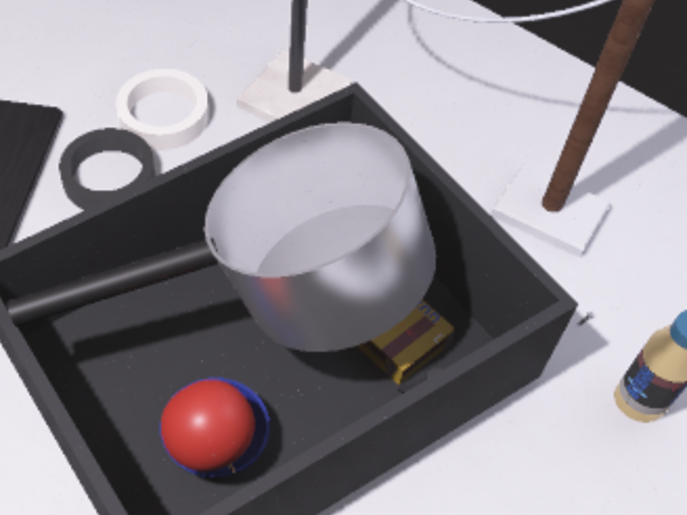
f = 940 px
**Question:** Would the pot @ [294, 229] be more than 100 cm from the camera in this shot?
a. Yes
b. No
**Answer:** b

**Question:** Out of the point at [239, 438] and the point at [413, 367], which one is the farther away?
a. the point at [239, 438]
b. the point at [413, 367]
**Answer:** b

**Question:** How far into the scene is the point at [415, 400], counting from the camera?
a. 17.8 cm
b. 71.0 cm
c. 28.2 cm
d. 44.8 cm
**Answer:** b

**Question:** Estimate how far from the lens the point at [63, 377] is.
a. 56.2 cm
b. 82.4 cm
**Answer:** b

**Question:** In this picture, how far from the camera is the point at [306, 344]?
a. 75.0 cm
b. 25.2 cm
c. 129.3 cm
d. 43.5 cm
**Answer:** a

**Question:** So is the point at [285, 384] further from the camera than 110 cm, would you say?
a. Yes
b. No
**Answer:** b

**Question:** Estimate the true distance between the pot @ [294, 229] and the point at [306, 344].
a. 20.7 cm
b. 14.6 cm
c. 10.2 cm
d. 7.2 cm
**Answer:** b

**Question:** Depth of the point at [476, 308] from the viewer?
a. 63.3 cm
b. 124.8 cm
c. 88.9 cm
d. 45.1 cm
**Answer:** c

